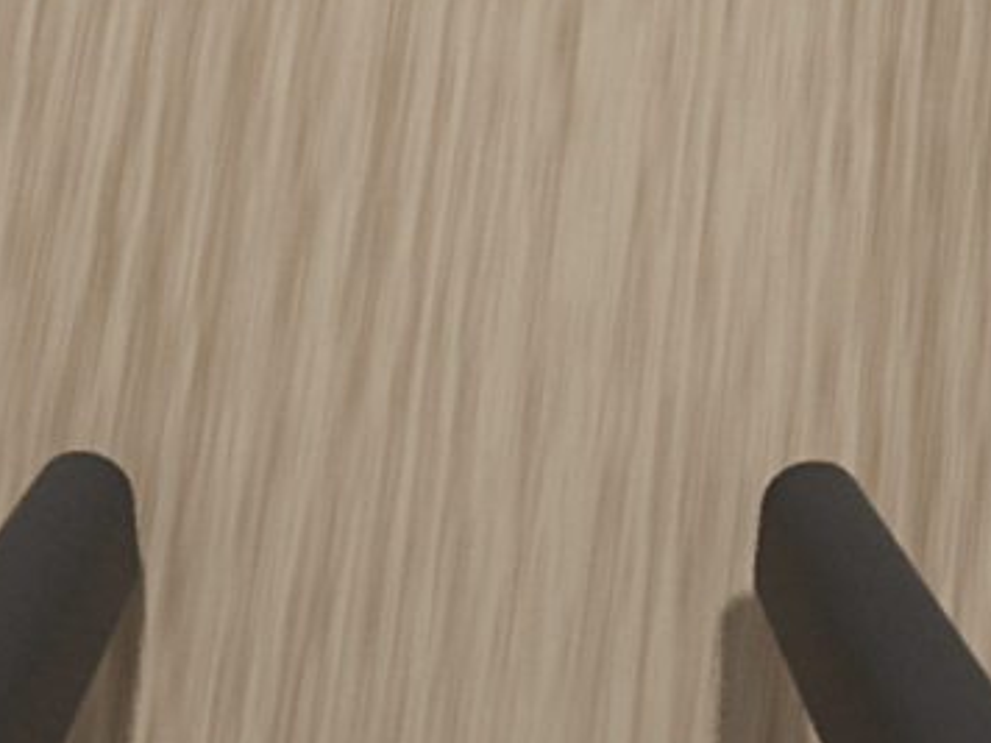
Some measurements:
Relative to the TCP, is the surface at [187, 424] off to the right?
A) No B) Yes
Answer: A
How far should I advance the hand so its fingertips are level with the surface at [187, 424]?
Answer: 1.1 cm
